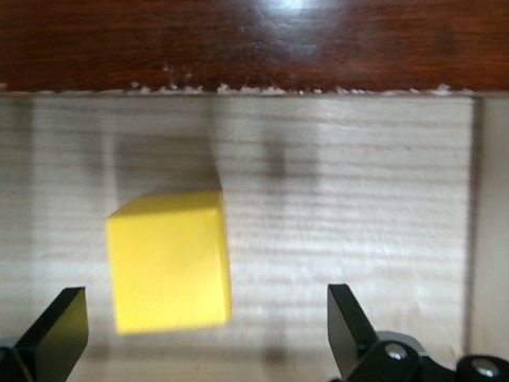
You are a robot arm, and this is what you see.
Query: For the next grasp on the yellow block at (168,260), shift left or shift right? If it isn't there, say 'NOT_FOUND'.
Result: Left.
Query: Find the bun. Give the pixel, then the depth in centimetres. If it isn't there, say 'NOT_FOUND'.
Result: NOT_FOUND
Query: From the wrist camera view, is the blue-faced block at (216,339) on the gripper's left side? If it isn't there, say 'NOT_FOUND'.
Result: NOT_FOUND
